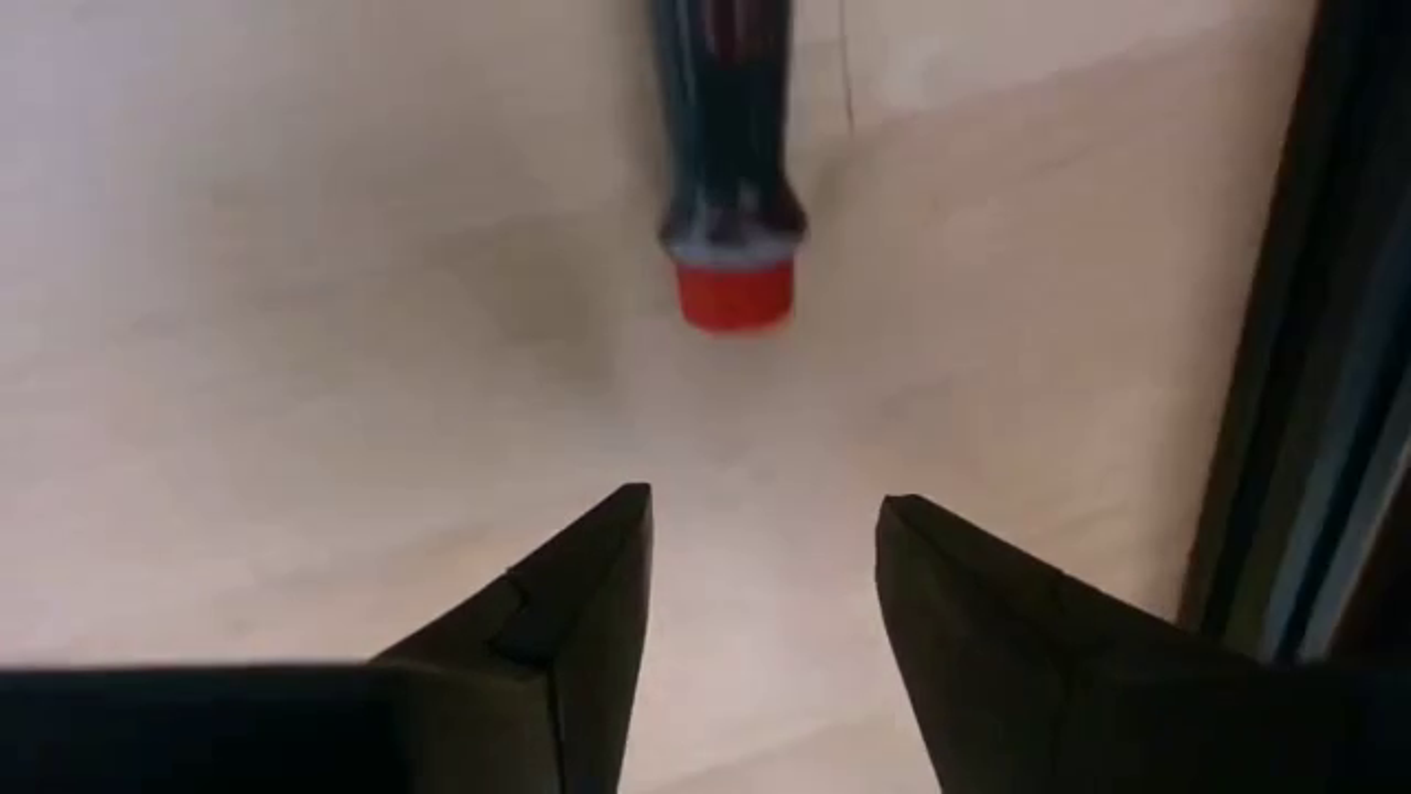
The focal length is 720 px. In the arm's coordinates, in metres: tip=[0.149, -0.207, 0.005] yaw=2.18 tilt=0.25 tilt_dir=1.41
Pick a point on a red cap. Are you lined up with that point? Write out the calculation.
Red cap: at (733, 292)
Going straight down, the gripper lands at: (741, 444)
Gap right in the image ~ -0.006 m
Gap up in the image ~ 0.036 m
Image right, in the arm's axes = (cos(yaw), sin(yaw)) = (cos(2.18), sin(2.18)) = (-0.572, 0.820)
Image up, in the arm's axes = (-sin(yaw), cos(yaw)) = (-0.820, -0.572)
Move = gap right * image right + gap up * image up = -0.006 * (-0.572, 0.820) + 0.036 * (-0.820, -0.572) = (-0.026, -0.026) m
Target = tip + move = (0.149, -0.207) + (-0.026, -0.026) = (0.123, -0.233) m
Length of the move = sqrt((-0.026)**2 + (-0.026)**2) = 0.037 m
Lined up (within 0.02 m)? 0.037 >= 0.02, so no
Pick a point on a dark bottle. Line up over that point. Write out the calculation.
Dark bottle: at (711, 111)
Going straight down, the gripper lands at: (741, 444)
Gap right in the image ~ -0.009 m
Gap up in the image ~ 0.057 m
Image right, in the arm's axes = (cos(yaw), sin(yaw)) = (cos(2.18), sin(2.18)) = (-0.572, 0.820)
Image up, in the arm's axes = (-sin(yaw), cos(yaw)) = (-0.820, -0.572)
Move = gap right * image right + gap up * image up = -0.009 * (-0.572, 0.820) + 0.057 * (-0.820, -0.572) = (-0.042, -0.040) m
Target = tip + move = (0.149, -0.207) + (-0.042, -0.040) = (0.107, -0.247) m
Length of the move = sqrt((-0.042)**2 + (-0.040)**2) = 0.058 m
Lined up before the move (within 0.02 m)? 0.058 >= 0.02, so no
